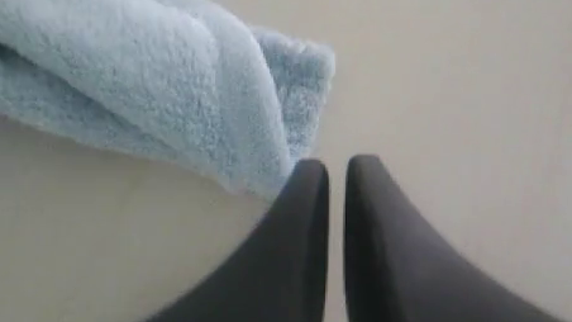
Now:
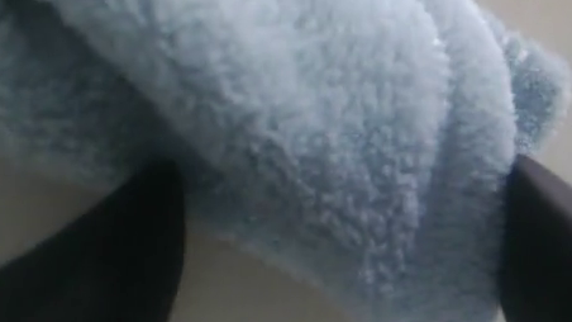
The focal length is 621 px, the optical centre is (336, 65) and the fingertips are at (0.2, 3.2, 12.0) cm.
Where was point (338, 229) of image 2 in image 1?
[169, 118]
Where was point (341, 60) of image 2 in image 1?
[144, 43]
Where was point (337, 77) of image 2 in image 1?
[144, 51]
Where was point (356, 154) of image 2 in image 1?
[163, 81]
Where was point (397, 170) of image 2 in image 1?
[192, 86]
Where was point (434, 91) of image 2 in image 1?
[205, 50]
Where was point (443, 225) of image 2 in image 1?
[233, 112]
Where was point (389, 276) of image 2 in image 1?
[212, 141]
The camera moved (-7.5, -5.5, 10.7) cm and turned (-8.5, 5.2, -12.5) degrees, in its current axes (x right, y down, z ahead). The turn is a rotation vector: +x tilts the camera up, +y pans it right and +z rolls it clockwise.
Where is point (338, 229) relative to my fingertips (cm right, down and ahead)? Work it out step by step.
Match in image 1: (169, 118)
Lens distortion: small
Without the rotation = (169, 118) rotated by (8.5, -5.2, 12.5) degrees = (109, -18)
Disparity in y = -18 − 229 = -247 px
Pixels from centre = -18 − 65 = -83 px
Depth = (focal length × move down − pixels from centre × move ahead) / disparity = (621 × (-5.5) − (-83) × 10.7) / (-247) = (-3415.5 − (-888.1)) / (-247) = -2527.4 / (-247) = 10.2 cm
Right of the camera = (x − centre x) × depth / focal length = (338 − 336) × 10.2 / 621 = 0.0 cm
Down from the camera = (y − centre y) × depth / focal length = (229 − 65) × 10.2 / 621 = 2.7 cm
From the fingertips = (right, down, depth) − fingertips = (0.0, 2.7, 10.2) − (0.2, 3.2, 12.0) = (-0.2, -0.5, -1.8) cm
Between the fingers? maybe
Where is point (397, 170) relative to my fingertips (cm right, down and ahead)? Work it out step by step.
Match in image 1: (192, 86)
Lens distortion: small
Without the rotation = (192, 86) rotated by (8.5, -5.2, 12.5) degrees = (139, -46)
Disparity in x = 139 − 397 = -258 px
Pixels from centre = 139 − 336 = -197 px
Depth = (focal length × move right − pixels from centre × move ahead) / disparity = (621 × (-7.5) − (-197) × 10.7) / (-258) = (-4657.5 − (-2107.9)) / (-258) = -2549.6 / (-258) = 9.9 cm
Right of the camera = (x − centre x) × depth / focal length = (397 − 336) × 9.9 / 621 = 1.0 cm
Down from the camera = (y − centre y) × depth / focal length = (170 − 65) × 9.9 / 621 = 1.7 cm
From the fingertips = (right, down, depth) − fingertips = (1.0, 1.7, 9.9) − (0.2, 3.2, 12.0) = (0.8, -1.5, -2.1) cm
Between the fingers? no
